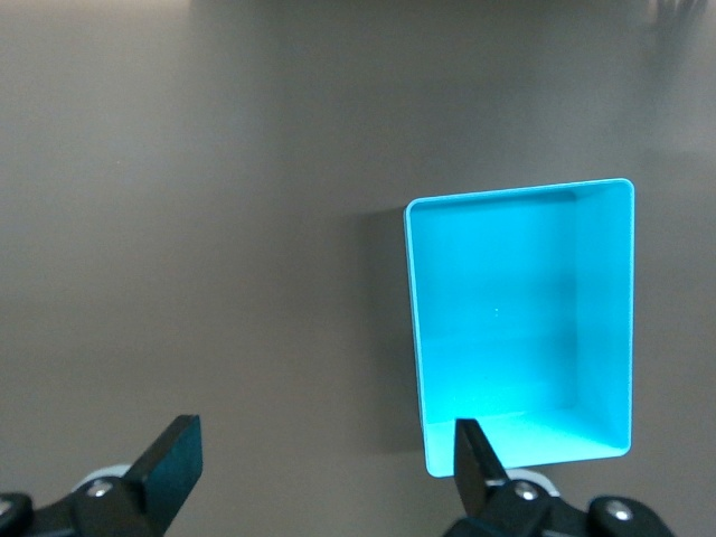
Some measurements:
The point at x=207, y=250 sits 53.1 cm from the camera.
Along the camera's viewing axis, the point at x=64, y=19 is 48.7 cm out.
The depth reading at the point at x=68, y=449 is 56.6 cm.
